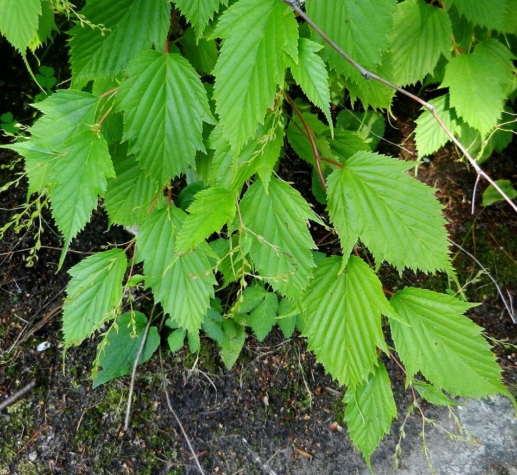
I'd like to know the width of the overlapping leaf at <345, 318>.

53 mm

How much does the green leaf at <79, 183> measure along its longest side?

75 mm

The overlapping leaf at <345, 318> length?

75 mm

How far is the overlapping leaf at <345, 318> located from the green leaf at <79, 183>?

167 mm

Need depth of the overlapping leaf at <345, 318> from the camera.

310 mm

